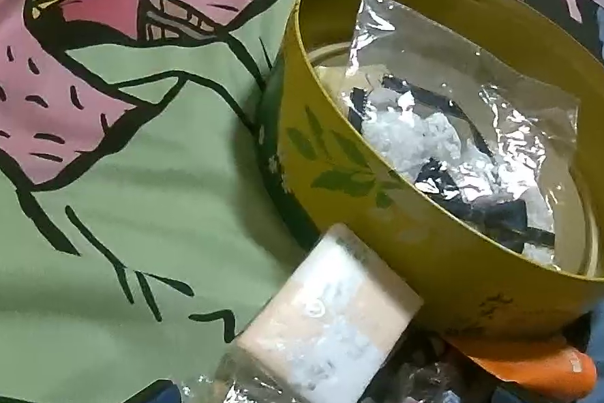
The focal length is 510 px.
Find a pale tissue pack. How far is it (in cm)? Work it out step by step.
Pixel: (344, 309)
Endpoints: (286, 283), (382, 364)
Span in the image = √((382 - 286)² + (364 - 283)²) = 126 px
Physical span ≈ 5.5 cm
Depth = focal length × physical span / span in the image = 510 × 5.5 / 126 = 22.3 cm
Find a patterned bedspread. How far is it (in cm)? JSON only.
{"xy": [45, 226], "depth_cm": 21.2}
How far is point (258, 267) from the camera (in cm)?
24.9
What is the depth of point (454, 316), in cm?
24.9
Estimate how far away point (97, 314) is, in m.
0.196
